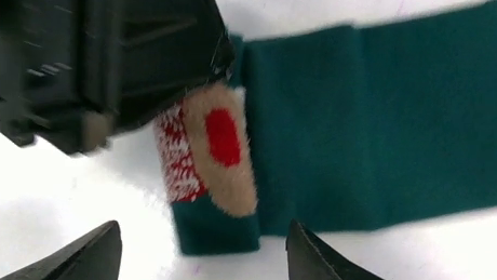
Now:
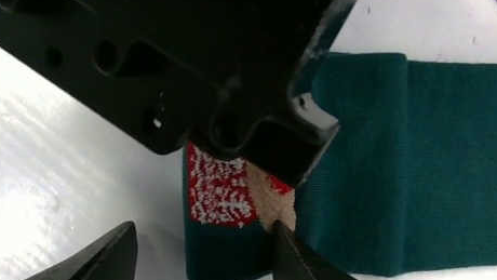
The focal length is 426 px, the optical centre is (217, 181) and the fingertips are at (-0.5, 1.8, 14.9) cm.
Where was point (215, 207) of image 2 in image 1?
[175, 186]
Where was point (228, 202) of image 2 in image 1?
[182, 181]
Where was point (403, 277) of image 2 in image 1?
[390, 231]
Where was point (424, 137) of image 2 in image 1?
[390, 95]
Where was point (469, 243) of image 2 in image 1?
[456, 190]
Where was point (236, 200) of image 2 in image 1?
[187, 178]
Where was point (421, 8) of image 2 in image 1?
out of view
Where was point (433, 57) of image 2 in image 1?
[390, 17]
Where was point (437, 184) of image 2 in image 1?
[410, 137]
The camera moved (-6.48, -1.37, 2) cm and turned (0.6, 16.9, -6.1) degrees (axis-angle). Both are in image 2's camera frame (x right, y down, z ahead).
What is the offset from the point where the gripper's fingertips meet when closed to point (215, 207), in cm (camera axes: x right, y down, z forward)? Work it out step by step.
Match in image 1: (175, 186)
Lens distortion: small
Without the rotation = (175, 186) rotated by (-0.6, -16.9, 6.1) degrees = (40, 179)
Shift in x = 40 − 215 = -175 px
Pixels from centre = 40 − 217 = -177 px
Depth = (focal length × move right − pixels from centre × move ahead) ÷ shift = (426 × (-6.48) − (-177) × 2) ÷ (-175) = (-2760.48 − (-354)) ÷ (-175) = -2406.48 ÷ (-175) = 13.8 cm
Right of the camera = (x − centre x) × depth ÷ focal length = (215 − 217) × 13.8 ÷ 426 = -0.1 cm
Down from the camera = (y − centre y) × depth ÷ focal length = (207 − 181) × 13.8 ÷ 426 = 0.8 cm
From the fingertips = (right, down, depth) − fingertips = (-0.1, 0.8, 13.8) − (-0.5, 1.8, 14.9) = (0.4, -1.0, -1.1) cm
If I closed now, would that point be between the fingertips? maybe
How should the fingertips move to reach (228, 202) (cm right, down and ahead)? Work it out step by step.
Match in image 1: (182, 181)
Lens distortion: small
Without the rotation = (182, 181) rotated by (-0.6, -16.9, 6.1) degrees = (49, 175)
Shift in x = 49 − 228 = -179 px
Pixels from centre = 49 − 217 = -168 px
Depth = (focal length × move right − pixels from centre × move ahead) ÷ shift = (426 × (-6.48) − (-168) × 2) ÷ (-179) = (-2760.48 − (-336)) ÷ (-179) = -2424.48 ÷ (-179) = 13.5 cm
Right of the camera = (x − centre x) × depth ÷ focal length = (228 − 217) × 13.5 ÷ 426 = 0.3 cm
Down from the camera = (y − centre y) × depth ÷ focal length = (202 − 181) × 13.5 ÷ 426 = 0.7 cm
From the fingertips = (right, down, depth) − fingertips = (0.3, 0.7, 13.5) − (-0.5, 1.8, 14.9) = (0.8, -1.1, -1.4) cm
If I closed now, would that point be between the fingertips? no
